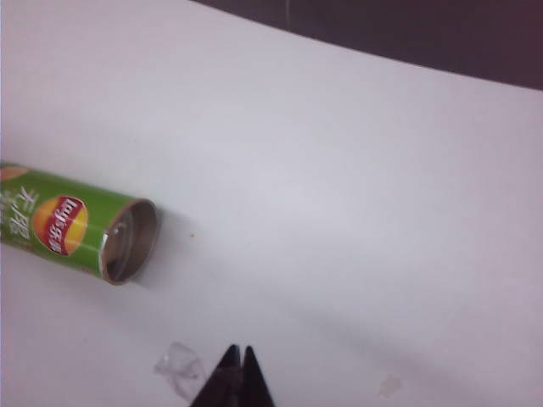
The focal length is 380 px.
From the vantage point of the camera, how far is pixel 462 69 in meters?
0.347

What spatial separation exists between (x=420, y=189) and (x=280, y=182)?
11.7cm

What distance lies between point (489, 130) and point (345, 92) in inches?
4.88

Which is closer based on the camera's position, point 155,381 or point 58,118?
point 155,381

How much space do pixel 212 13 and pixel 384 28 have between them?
0.553 feet

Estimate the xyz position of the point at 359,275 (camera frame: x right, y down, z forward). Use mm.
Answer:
(67, 59, 310)

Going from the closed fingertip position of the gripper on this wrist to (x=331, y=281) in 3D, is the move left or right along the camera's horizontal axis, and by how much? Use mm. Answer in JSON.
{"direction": "right", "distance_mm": 53}

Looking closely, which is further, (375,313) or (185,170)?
(185,170)

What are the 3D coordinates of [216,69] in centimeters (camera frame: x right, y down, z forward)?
(-5.7, -12.8, 37.3)

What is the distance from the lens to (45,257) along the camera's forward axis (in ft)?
0.953

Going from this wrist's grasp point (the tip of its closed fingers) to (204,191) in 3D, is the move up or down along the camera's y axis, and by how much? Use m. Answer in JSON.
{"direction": "up", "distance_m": 0.047}

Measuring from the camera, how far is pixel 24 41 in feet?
1.349

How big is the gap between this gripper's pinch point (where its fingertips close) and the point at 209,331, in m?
0.232

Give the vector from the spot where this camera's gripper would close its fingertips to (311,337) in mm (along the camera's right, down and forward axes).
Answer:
(37, 69, 207)

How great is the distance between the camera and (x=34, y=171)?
0.316 metres

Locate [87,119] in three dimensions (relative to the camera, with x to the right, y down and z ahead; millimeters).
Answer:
(-183, -80, 377)

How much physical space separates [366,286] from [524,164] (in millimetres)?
160

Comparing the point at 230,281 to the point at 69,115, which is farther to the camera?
the point at 69,115

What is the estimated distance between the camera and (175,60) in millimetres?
381

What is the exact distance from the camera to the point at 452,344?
0.950 feet

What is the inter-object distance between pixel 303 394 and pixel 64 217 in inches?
8.66

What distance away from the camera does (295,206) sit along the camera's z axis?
0.330m

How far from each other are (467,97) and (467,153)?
5.0 centimetres

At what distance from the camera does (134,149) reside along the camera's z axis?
36.3cm

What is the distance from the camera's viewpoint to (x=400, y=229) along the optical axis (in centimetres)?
31.5
